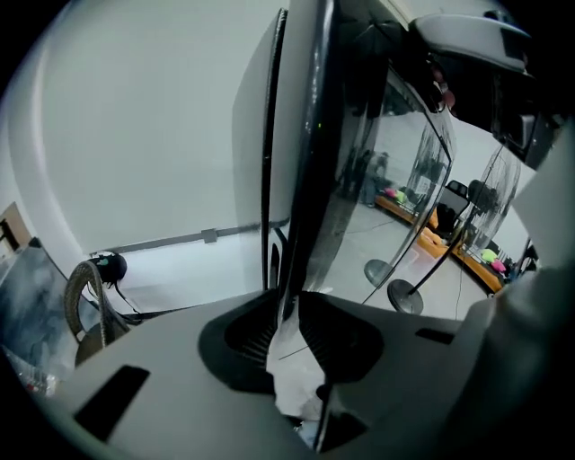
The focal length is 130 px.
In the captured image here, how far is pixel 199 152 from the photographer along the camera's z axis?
47.3cm

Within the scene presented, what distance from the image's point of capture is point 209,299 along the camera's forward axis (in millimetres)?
632

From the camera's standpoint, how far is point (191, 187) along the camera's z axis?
554 millimetres

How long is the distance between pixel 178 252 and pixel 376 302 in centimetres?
146.6

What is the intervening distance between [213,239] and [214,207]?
22.9 cm

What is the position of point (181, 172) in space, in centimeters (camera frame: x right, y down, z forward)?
(-48.3, -25.0, 49.1)

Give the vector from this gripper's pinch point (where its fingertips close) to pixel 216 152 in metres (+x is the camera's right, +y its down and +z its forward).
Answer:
(-0.331, -0.389, 0.400)

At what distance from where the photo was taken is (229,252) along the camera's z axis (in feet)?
2.51

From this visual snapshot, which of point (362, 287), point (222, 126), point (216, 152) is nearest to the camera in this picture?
point (222, 126)

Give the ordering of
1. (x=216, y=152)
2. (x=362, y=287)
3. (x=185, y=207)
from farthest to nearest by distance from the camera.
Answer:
(x=362, y=287)
(x=185, y=207)
(x=216, y=152)

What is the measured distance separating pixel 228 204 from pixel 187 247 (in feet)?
1.22

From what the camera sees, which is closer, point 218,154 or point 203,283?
point 218,154

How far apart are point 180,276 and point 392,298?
1512 millimetres

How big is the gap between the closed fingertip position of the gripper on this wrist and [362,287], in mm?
1163

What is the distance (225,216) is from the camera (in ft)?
2.43

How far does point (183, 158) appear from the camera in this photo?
0.46 meters

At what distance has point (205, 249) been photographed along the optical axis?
0.73 metres

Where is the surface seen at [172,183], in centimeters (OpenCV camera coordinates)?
(-53.9, -20.7, 49.7)

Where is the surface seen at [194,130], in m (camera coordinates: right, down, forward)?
(-0.378, -0.390, 0.405)

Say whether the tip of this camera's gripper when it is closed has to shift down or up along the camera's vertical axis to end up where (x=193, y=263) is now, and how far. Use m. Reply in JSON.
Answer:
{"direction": "down", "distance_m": 0.142}

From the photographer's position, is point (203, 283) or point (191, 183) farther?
point (203, 283)

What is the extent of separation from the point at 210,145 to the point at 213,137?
0.04 meters

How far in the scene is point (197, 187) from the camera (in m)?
0.57

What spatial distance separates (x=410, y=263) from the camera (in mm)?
974

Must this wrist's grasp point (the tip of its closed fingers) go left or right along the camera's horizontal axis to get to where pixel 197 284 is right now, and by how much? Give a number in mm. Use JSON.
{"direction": "left", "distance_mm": 493}

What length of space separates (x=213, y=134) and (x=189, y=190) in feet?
0.94

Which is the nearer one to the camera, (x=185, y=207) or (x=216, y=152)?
(x=216, y=152)
